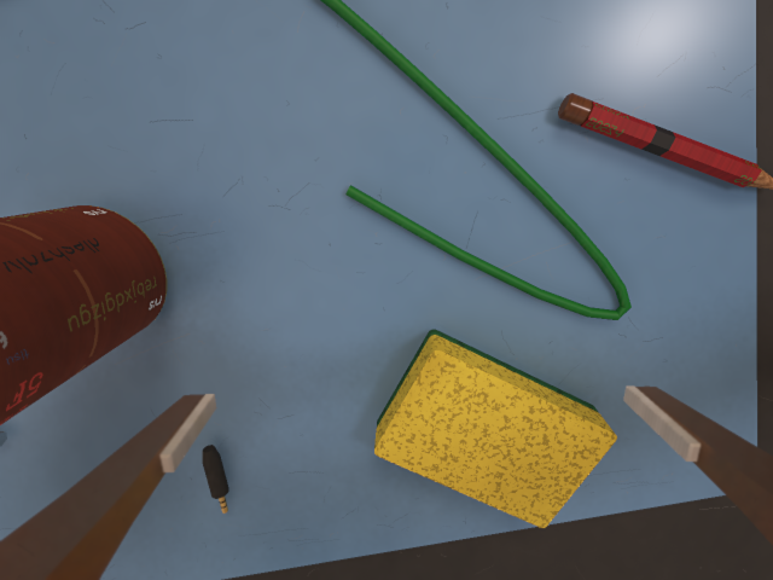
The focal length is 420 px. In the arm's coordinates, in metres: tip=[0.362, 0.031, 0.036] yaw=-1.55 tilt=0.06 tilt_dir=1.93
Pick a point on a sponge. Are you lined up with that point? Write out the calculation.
Sponge: at (490, 430)
Spot straight below the gripper: (412, 284)
Error right in the picture ~ 0.036 m
Error up in the picture ~ -0.064 m
Picture right, in the arm's axes = (cos(yaw), sin(yaw)) = (cos(-1.55), sin(-1.55)) = (0.021, -1.000)
Picture up, in the arm's axes = (-sin(yaw), cos(yaw)) = (1.000, 0.021)
Move = error right * picture right + error up * picture up = 0.036 * (0.021, -1.000) + (-0.064) * (1.000, 0.021) = (-0.063, -0.037) m
Target = tip + move = (0.362, 0.031) + (-0.063, -0.037) = (0.299, -0.006) m
Distance to move = sqrt((-0.063)**2 + (-0.037)**2) = 0.073 m
Lined up (within 0.02 m)? 0.073 >= 0.02, so no
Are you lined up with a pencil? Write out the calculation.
Pencil: at (662, 143)
Spot straight below the gripper: (412, 284)
Error right in the picture ~ 0.101 m
Error up in the picture ~ 0.063 m
Picture right, in the arm's axes = (cos(yaw), sin(yaw)) = (cos(-1.55), sin(-1.55)) = (0.021, -1.000)
Picture up, in the arm's axes = (-sin(yaw), cos(yaw)) = (1.000, 0.021)
Move = error right * picture right + error up * picture up = 0.101 * (0.021, -1.000) + 0.063 * (1.000, 0.021) = (0.065, -0.100) m
Target = tip + move = (0.362, 0.031) + (0.065, -0.100) = (0.427, -0.069) m
Distance to move = sqrt(0.065**2 + (-0.100)**2) = 0.119 m
Lined up (within 0.02 m)? 0.119 >= 0.02, so no
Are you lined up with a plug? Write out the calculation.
Plug: at (215, 475)
Spot straight below the gripper: (412, 284)
Error right in the picture ~ -0.109 m
Error up in the picture ~ -0.108 m
Picture right, in the arm's axes = (cos(yaw), sin(yaw)) = (cos(-1.55), sin(-1.55)) = (0.021, -1.000)
Picture up, in the arm's axes = (-sin(yaw), cos(yaw)) = (1.000, 0.021)
Move = error right * picture right + error up * picture up = -0.109 * (0.021, -1.000) + (-0.108) * (1.000, 0.021) = (-0.110, 0.107) m
Target = tip + move = (0.362, 0.031) + (-0.110, 0.107) = (0.252, 0.138) m
Distance to move = sqrt((-0.110)**2 + 0.107**2) = 0.153 m
Lined up (within 0.02 m)? 0.153 >= 0.02, so no
